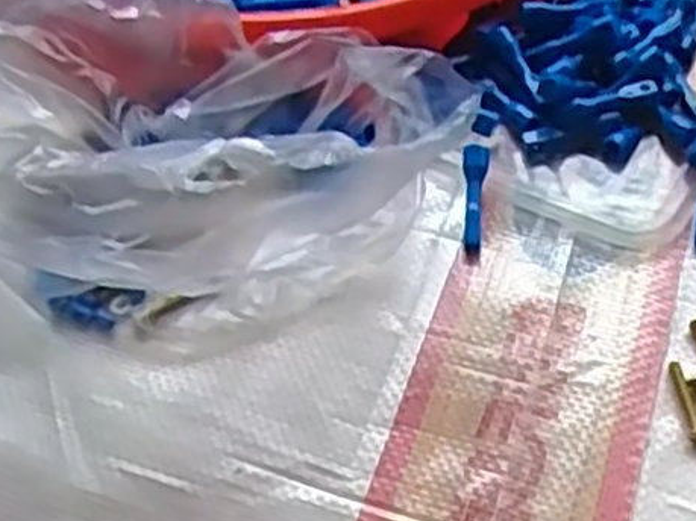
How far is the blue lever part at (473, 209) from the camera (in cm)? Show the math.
Opposite edges: (476, 144), (475, 260)
Real size ≈ 4.1 cm
Size in pixels = sqrt((476 - 475)^2 + (260 - 144)^2) = 116 px
Focal length ≈ 1080 px
Distance = focal length * real size / size in pixels = 1080 * 4.1 / 116 = 38.2 cm
